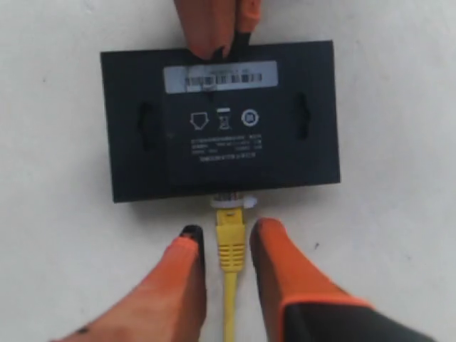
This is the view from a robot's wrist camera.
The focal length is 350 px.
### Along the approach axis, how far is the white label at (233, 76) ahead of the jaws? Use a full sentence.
Looking down the gripper's axis, the fingertips are behind the white label at (233, 76) by 3.2 cm.

